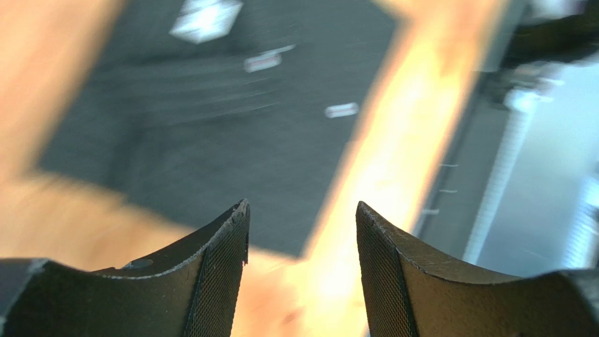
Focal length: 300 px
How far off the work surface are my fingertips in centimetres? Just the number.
14.8
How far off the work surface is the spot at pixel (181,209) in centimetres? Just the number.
0.0
